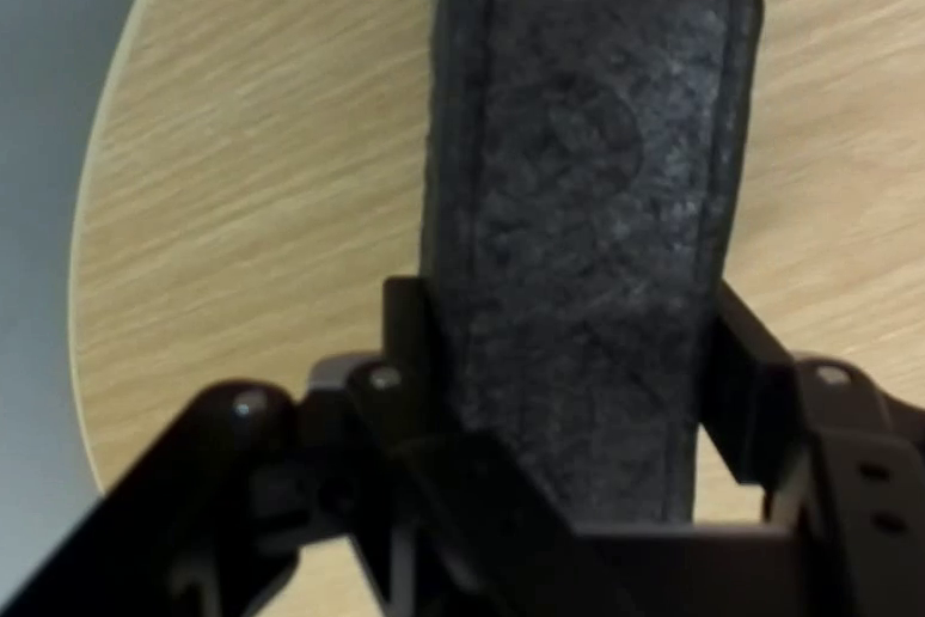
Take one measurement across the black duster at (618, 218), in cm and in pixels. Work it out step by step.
Physical size ≈ 5.0 cm
Edge pixels: (424, 208), (729, 224)
Apparent size = √((729 − 424)² + (224 − 208)²) = 305 px
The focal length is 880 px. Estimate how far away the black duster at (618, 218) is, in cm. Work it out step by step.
Distance from the camera = focal length × physical size ÷ apparent size = 880 × 5.0 ÷ 305 = 14.4 cm
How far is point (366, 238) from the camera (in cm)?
22.6
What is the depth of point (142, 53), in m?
0.194
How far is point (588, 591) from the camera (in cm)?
7.6
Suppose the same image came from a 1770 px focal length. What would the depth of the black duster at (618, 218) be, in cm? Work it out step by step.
Distance from the camera = focal length × physical size ÷ apparent size = 1770 × 5.0 ÷ 305 = 29.0 cm
